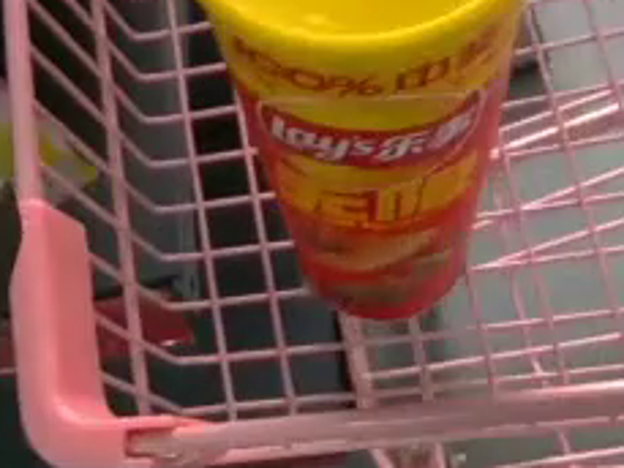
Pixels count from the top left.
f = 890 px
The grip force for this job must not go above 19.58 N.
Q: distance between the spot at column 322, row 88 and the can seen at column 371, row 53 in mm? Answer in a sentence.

From the spot at column 322, row 88 to the can seen at column 371, row 53 it is 16 mm.

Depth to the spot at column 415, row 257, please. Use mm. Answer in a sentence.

The depth at the spot at column 415, row 257 is 277 mm.

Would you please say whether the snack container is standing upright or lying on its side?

The snack container is standing upright.

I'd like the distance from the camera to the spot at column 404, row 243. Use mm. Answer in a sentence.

From the look of it, the spot at column 404, row 243 is 263 mm from the camera.

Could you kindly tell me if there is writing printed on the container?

Yes, there is.

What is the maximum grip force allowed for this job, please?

19.58 N

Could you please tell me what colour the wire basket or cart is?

Pink

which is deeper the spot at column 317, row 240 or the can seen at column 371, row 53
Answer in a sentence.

Looking at the spot at column 317, row 240 and the can seen at column 371, row 53, the one further back is the spot at column 317, row 240.

